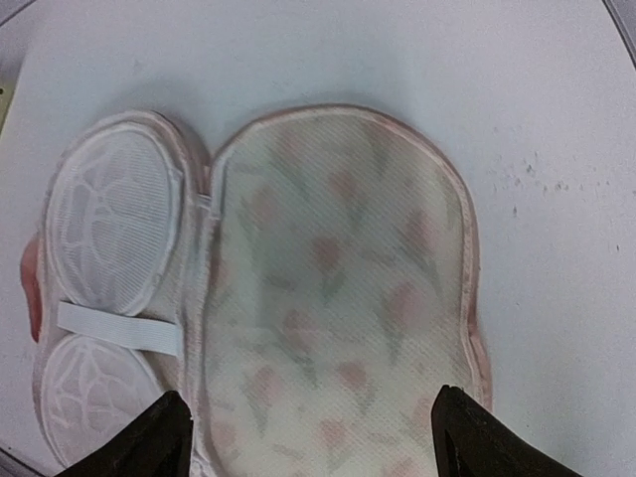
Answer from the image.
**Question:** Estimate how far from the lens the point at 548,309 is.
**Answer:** 18.5 cm

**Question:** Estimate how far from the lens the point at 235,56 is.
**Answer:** 25.0 cm

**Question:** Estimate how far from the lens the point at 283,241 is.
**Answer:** 22.2 cm

